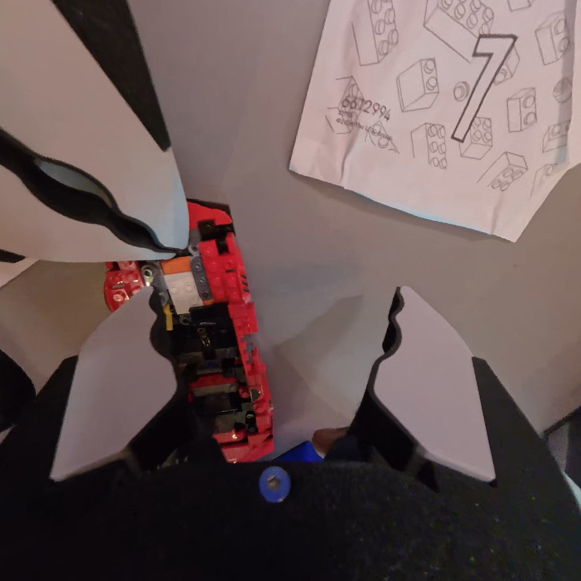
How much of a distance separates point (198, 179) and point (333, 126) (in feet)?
0.220

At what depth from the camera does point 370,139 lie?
12.5 centimetres

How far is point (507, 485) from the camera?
2.11 inches

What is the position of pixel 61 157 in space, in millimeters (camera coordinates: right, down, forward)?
(-60, -34, 68)

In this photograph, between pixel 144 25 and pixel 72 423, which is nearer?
pixel 72 423

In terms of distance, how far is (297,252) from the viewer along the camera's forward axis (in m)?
0.153

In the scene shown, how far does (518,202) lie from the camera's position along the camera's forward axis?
0.478 feet

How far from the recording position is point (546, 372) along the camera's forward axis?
0.723ft

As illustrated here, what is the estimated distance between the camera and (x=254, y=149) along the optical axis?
127 mm

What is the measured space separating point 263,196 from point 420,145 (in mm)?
76

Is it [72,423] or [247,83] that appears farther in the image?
[247,83]

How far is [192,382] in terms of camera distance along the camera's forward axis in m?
0.167

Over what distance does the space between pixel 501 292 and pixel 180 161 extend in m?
0.204

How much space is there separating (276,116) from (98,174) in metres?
0.080

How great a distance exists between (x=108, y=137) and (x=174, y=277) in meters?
0.075

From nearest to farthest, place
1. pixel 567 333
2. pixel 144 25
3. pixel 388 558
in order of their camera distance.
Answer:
pixel 388 558, pixel 144 25, pixel 567 333

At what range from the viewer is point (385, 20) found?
0.109m

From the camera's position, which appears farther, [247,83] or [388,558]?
[247,83]

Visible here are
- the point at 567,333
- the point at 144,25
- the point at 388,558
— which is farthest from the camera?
the point at 567,333

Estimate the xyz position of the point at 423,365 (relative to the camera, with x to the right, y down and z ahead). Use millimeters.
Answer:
(38, 22, 80)

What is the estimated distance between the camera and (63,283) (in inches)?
5.81

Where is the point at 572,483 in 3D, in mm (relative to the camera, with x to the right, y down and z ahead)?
(241, 166, 236)

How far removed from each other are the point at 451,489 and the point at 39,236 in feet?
0.411
